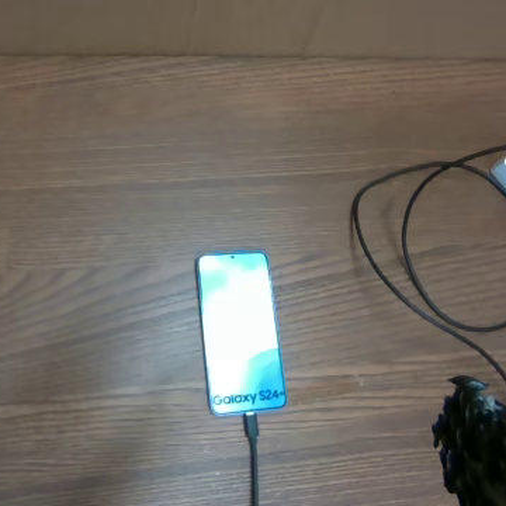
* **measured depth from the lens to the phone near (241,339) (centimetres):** 45.3
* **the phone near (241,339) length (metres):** 0.156
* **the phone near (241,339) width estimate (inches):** 2.9
